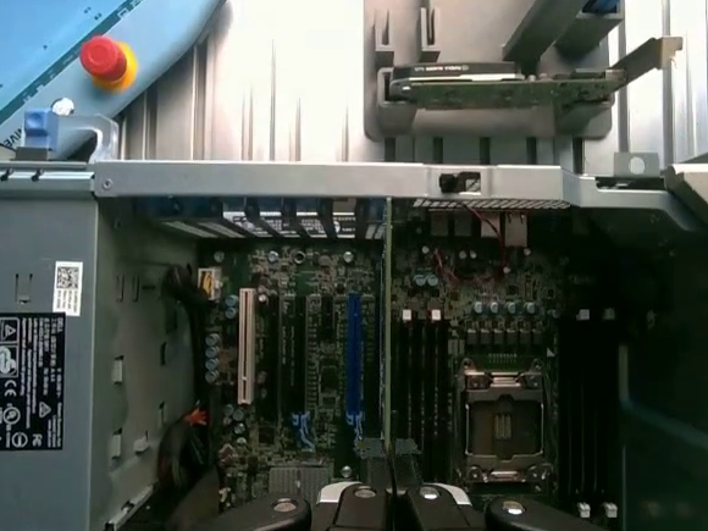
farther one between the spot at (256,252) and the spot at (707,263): the spot at (256,252)
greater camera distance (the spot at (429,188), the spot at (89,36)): the spot at (89,36)
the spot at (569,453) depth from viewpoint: 0.37 m
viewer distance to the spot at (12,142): 0.36 m
